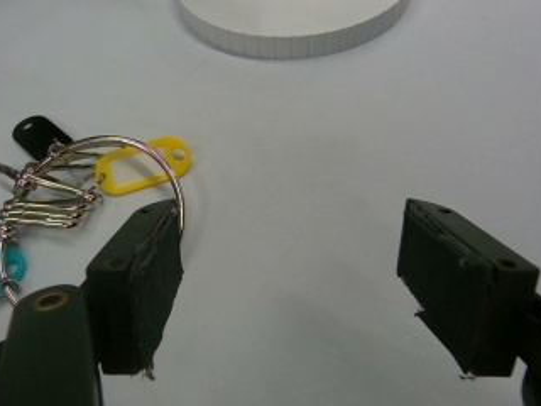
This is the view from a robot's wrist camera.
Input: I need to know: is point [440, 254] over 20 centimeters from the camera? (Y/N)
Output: N.
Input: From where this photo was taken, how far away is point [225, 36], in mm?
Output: 231 millimeters.
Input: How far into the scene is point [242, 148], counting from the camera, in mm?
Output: 195 millimeters.
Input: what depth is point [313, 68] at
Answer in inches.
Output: 8.8 inches.
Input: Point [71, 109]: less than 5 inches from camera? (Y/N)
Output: N.
